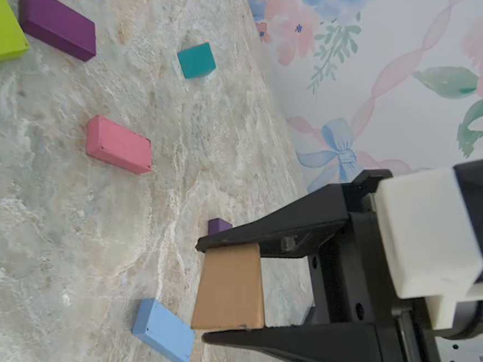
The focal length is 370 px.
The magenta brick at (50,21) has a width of 3.3 cm.
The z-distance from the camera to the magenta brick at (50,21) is 27.4 cm.
